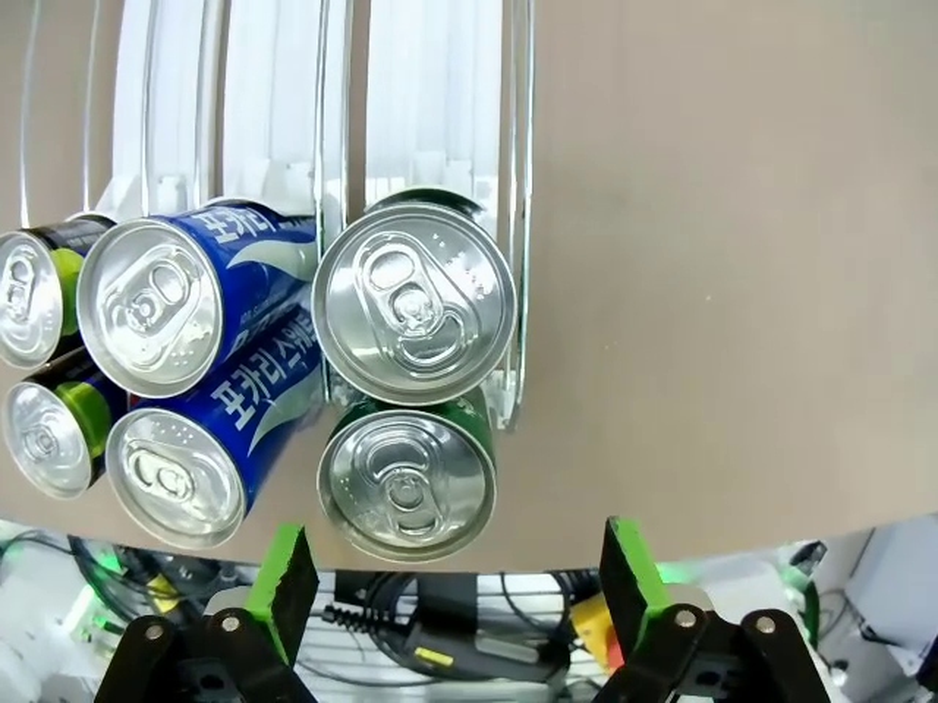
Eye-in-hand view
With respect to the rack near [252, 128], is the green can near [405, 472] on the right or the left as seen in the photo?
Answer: Right.
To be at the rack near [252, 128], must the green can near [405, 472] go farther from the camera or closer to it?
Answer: Farther.
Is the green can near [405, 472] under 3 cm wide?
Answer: No.
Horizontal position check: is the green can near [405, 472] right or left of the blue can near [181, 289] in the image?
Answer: Right.
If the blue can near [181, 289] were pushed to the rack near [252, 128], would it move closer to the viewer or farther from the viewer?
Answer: Farther.
